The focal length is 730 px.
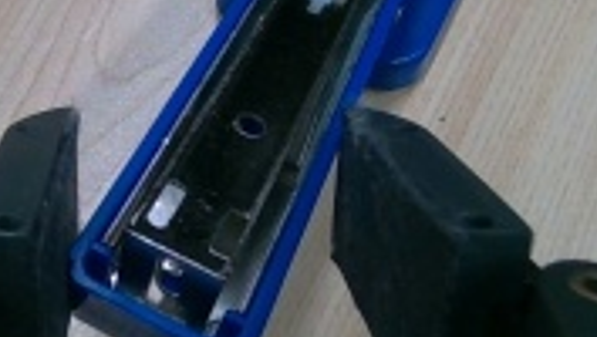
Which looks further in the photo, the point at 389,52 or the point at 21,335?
the point at 389,52

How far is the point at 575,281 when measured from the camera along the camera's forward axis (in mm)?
75

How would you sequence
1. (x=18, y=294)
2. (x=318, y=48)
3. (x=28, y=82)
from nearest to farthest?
(x=18, y=294) → (x=318, y=48) → (x=28, y=82)

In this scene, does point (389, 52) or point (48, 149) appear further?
point (389, 52)

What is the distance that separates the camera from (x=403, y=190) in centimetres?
8.2

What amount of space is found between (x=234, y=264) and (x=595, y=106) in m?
0.122

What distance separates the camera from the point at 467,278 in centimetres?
7.4

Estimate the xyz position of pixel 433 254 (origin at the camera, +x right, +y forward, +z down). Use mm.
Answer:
(13, 78, 8)

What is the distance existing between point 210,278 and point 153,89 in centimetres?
8.8

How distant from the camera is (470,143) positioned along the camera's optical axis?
0.563 feet

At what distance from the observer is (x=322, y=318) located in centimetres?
15.0

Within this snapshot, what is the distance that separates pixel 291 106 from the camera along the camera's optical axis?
0.103 metres

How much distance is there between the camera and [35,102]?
0.156 meters

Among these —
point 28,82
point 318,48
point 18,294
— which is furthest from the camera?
point 28,82

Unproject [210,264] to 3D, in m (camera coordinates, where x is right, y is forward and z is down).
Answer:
(-0.010, 0.085, 0.011)

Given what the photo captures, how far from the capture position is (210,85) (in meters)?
0.098

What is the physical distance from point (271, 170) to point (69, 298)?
0.030 m

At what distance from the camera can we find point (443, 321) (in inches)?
3.01

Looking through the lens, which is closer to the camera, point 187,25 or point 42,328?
point 42,328

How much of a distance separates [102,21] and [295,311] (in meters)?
0.079

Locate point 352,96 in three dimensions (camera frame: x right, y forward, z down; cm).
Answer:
(0.7, 10.8, -1.0)

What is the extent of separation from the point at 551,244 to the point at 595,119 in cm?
3.3
